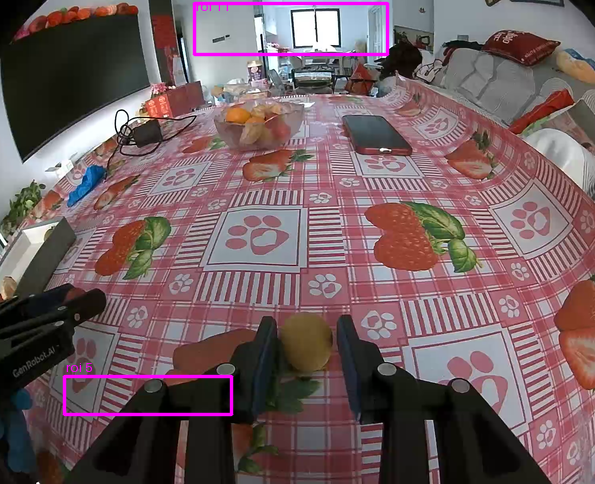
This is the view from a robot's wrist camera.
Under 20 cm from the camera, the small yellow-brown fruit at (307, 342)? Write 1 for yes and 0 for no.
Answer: 1
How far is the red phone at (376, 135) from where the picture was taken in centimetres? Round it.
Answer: 31 cm
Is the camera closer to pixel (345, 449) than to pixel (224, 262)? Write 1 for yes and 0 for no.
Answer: 1
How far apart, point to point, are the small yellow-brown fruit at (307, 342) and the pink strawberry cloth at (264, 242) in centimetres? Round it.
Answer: 9 cm
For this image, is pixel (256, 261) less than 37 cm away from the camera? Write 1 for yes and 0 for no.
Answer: 1
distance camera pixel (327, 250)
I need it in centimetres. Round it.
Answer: 17 cm
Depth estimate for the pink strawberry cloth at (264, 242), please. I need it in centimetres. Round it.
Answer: 18 cm
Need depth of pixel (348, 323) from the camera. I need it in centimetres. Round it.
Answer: 10 cm
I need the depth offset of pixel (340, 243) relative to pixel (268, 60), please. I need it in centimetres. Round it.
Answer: -409 cm
